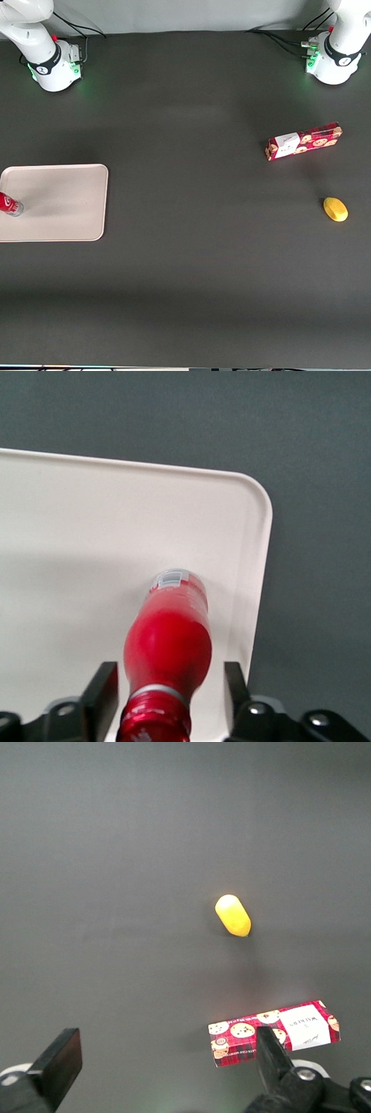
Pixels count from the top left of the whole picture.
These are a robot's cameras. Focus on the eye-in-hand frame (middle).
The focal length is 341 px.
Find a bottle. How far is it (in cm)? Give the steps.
Location: (167, 649)
Endpoints: (124, 668), (206, 675)
Size in pixels = √((206 - 124)² + (675 - 668)²) = 82 px
Actual size ≈ 3.9 cm
Distance from the camera = focal length · actual size / size in pixels = 341 · 3.9 / 82 = 16.2 cm
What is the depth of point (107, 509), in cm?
28.9
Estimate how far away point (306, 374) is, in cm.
27.2
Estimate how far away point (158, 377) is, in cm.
27.1
